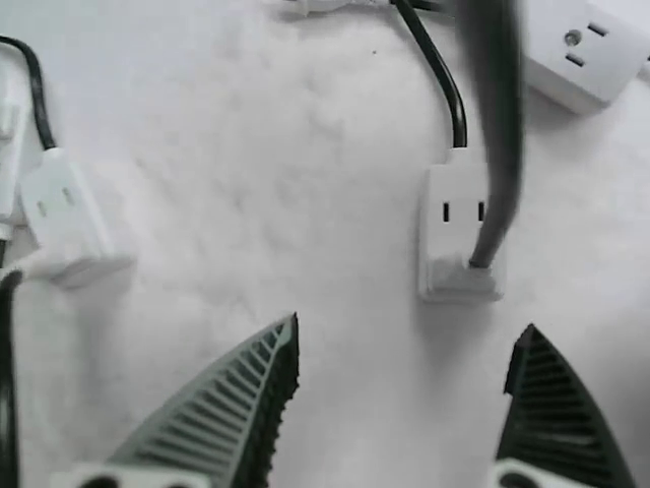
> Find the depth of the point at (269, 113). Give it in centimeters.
18 cm
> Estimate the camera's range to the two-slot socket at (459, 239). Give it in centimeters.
16 cm
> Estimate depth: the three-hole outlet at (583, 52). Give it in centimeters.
16 cm
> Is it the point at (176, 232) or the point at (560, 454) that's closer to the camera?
The point at (560, 454)
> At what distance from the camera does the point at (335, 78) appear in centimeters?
18 cm
